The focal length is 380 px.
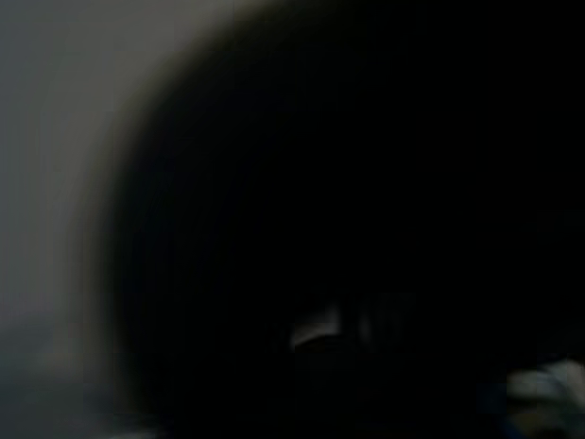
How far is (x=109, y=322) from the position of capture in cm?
25.3

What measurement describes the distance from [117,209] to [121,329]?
0.092 metres

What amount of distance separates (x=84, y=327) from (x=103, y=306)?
0.064ft

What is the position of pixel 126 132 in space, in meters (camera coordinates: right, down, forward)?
(-0.117, -0.061, 0.270)

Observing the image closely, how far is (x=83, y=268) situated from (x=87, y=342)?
0.049m

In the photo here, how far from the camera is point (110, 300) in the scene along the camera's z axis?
25.6 centimetres

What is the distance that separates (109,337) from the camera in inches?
9.88

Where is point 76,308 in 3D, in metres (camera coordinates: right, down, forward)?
(-0.145, 0.060, 0.258)

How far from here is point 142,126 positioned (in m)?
0.331

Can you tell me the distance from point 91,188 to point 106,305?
0.266ft

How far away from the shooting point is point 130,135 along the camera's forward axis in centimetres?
27.6

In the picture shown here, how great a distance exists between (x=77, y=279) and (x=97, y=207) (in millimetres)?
51

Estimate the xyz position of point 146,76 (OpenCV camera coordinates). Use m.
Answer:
(-0.103, -0.101, 0.270)

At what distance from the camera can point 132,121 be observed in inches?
10.82

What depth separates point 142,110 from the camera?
29.3 centimetres

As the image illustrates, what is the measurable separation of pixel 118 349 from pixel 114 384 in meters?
0.021

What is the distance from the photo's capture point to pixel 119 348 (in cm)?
24.7

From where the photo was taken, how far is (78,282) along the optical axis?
0.855 ft
